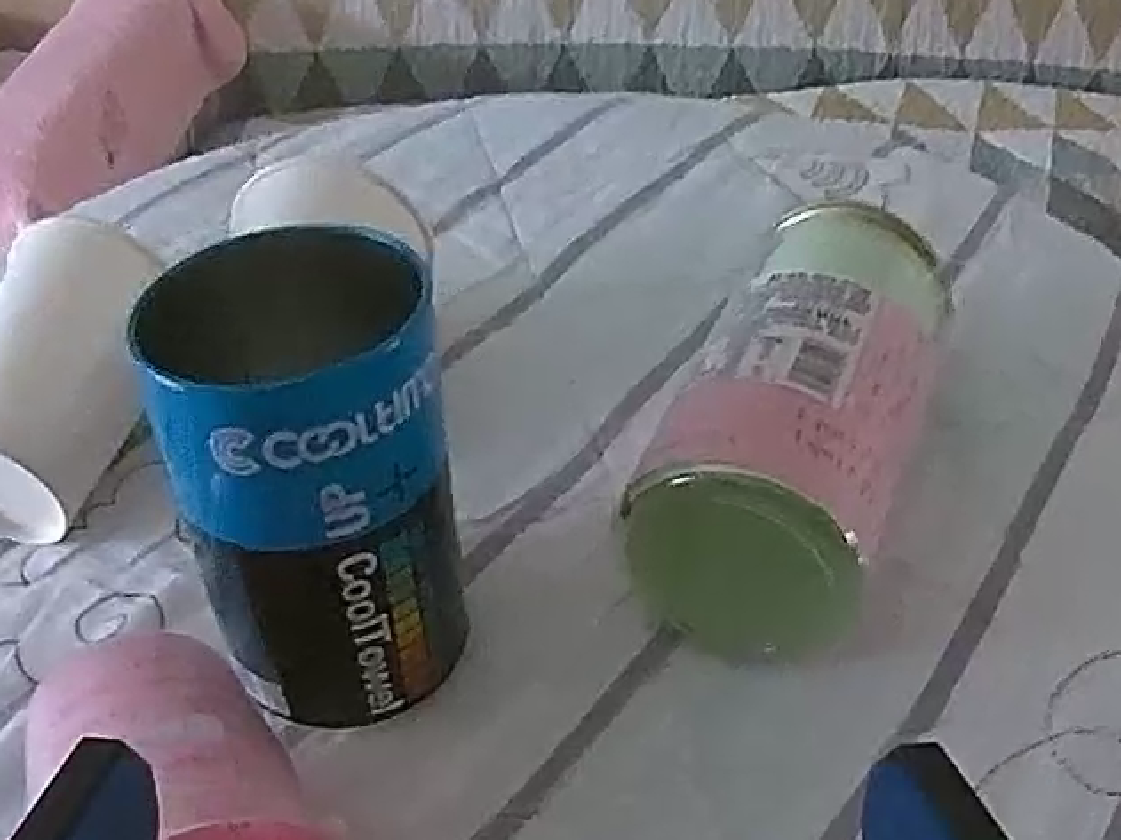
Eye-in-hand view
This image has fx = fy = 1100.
[request] From the camera's view, compared with the green-and-pink can at pixel (x=755, y=503), is the blue can at pixel (x=361, y=592) right or left?
(1) left
(2) right
[reply] 1
[request] Does the green-and-pink can at pixel (x=755, y=503) exceed the width that fits between gripper fingers opened to 12 cm?
(1) No
(2) Yes
[reply] 1
[request] In terms of width, is the blue can at pixel (x=361, y=592) smaller than 10 cm?
(1) No
(2) Yes
[reply] 2
